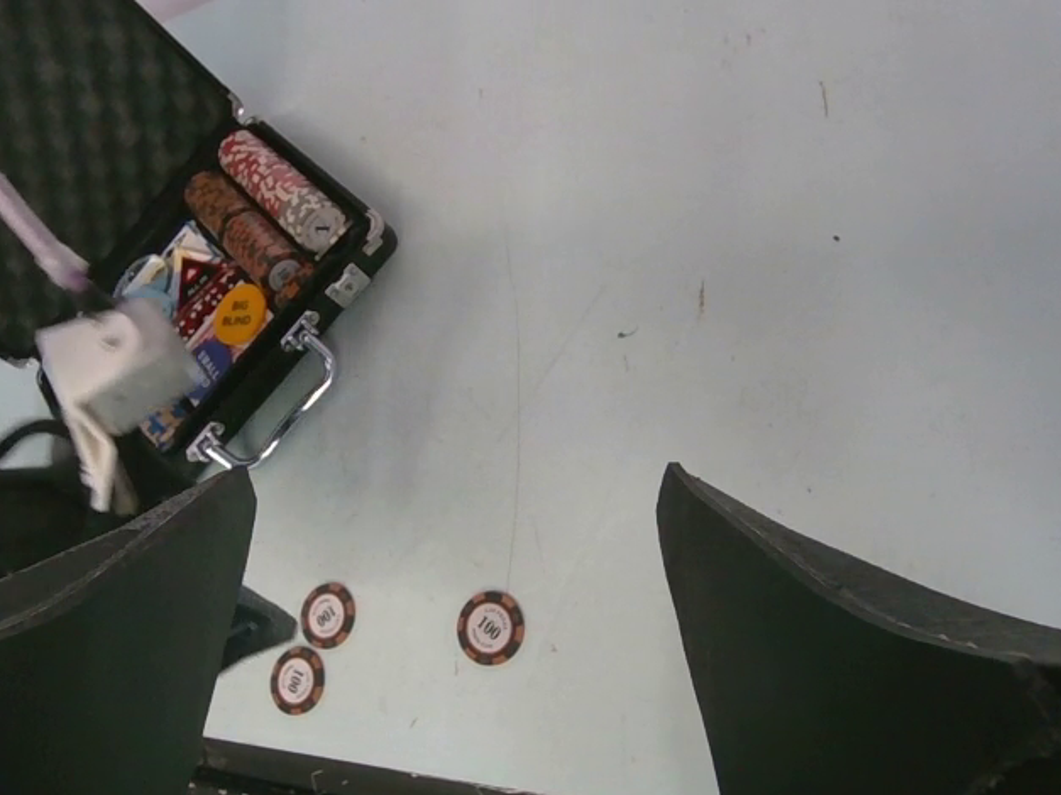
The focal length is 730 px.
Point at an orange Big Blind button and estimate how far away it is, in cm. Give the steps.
Location: (241, 308)
Edge pixels: (217, 339), (262, 293)
Size in pixels = sqrt((262 - 217)^2 + (339 - 293)^2) = 64 px
Real size ≈ 4.9 cm
Depth = focal length * real size / size in pixels = 730 * 4.9 / 64 = 55.9 cm
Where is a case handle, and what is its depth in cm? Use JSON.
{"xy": [302, 339], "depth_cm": 50.7}
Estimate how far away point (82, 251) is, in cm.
61.3
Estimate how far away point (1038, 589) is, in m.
0.306
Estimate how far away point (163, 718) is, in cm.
10.3
